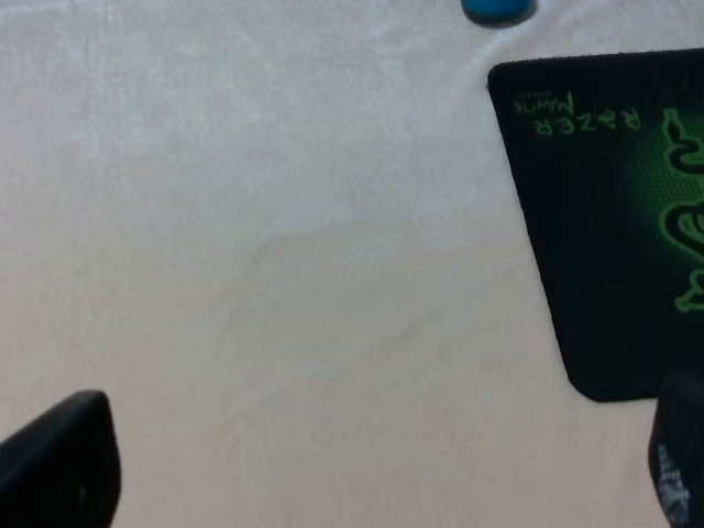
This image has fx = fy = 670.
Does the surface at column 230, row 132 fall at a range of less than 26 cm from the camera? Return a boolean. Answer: False
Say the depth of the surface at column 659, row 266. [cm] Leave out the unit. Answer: 40.2
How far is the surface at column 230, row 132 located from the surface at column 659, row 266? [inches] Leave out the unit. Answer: 11.2
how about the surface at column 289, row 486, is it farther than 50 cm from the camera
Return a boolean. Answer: False
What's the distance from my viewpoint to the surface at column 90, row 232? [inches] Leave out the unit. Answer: 16.1
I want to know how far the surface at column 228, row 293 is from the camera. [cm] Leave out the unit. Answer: 39.0
